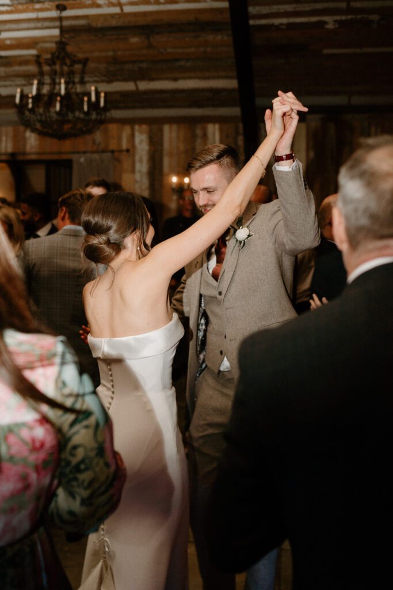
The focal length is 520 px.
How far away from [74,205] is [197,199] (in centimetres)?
120

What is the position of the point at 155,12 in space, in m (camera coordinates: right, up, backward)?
(-0.40, 2.72, -5.02)

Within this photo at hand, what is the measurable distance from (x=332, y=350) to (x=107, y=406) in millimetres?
1268

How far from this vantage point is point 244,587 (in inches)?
80.4

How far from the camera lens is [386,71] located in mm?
6277

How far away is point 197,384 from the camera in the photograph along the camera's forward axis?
2215mm

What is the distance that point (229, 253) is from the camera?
2096mm

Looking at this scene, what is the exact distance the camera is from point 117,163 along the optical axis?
27.5ft

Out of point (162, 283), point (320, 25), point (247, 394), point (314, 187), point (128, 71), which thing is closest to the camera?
point (247, 394)

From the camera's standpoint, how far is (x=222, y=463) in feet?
3.05

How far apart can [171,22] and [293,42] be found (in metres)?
1.26

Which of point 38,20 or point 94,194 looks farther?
point 38,20

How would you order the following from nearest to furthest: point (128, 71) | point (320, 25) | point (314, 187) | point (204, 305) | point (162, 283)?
1. point (162, 283)
2. point (204, 305)
3. point (320, 25)
4. point (128, 71)
5. point (314, 187)

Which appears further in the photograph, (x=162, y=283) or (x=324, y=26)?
(x=324, y=26)

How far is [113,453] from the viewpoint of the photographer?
105 centimetres

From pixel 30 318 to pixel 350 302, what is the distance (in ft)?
1.98

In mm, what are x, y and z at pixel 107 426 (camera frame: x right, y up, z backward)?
(-176, -260, -1032)

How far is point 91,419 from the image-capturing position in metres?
0.99

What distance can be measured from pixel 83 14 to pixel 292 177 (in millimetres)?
4216

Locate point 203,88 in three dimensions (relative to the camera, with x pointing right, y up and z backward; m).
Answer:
(0.10, 2.87, -7.23)

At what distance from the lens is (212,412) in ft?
6.88

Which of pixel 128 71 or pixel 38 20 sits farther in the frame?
pixel 128 71

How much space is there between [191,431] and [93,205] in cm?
101
